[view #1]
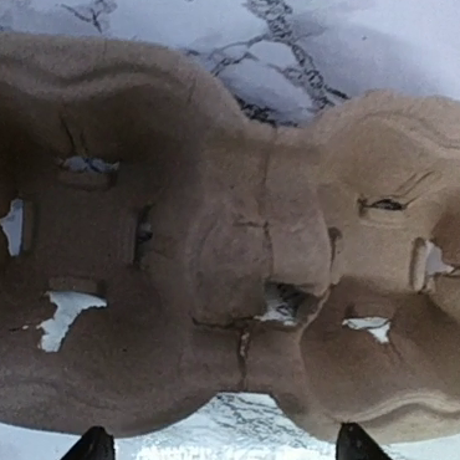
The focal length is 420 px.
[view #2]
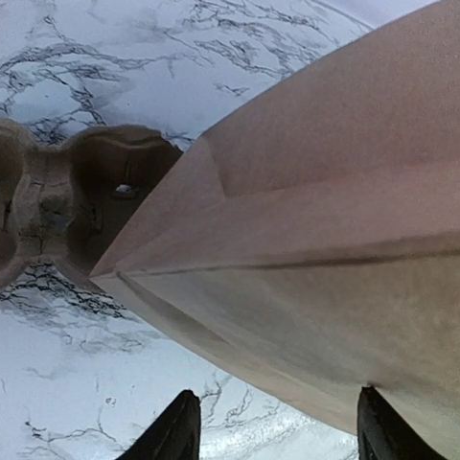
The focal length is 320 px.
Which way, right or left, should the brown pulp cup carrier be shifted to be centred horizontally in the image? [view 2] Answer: Right
